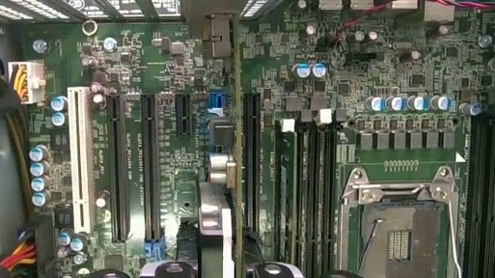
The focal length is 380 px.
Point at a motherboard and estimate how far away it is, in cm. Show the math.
Position in the image: (357, 121)
Endpoints: (29, 140), (470, 160)
Span in the image = sqrt((470 - 29)**2 + (160 - 140)**2) = 441 px
Real span ~ 27.6 cm
Distance from the camera = focal length * real span / span in the image = 380 * 27.6 / 441 = 23.8 cm
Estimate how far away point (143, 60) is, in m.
0.23
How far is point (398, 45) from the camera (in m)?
0.23
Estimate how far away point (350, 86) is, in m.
0.23
